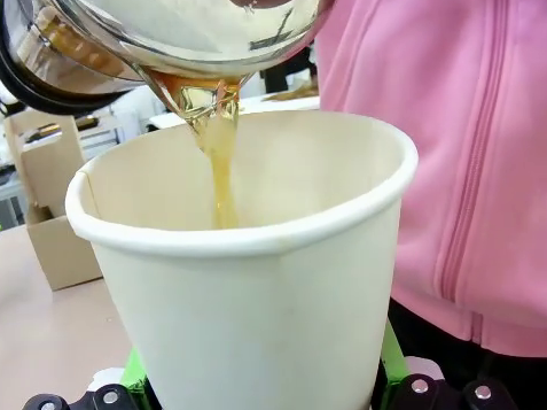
camera-to-point (29, 138) distance - 520 mm
point (495, 160) range from camera - 202 mm
point (514, 168) or point (22, 374) in front - Point (514, 168)
deeper object, point (522, 160) vs point (44, 118) - Point (44, 118)
estimated depth of point (506, 66) - 191 mm
range point (22, 374) to point (495, 160) - 423 mm
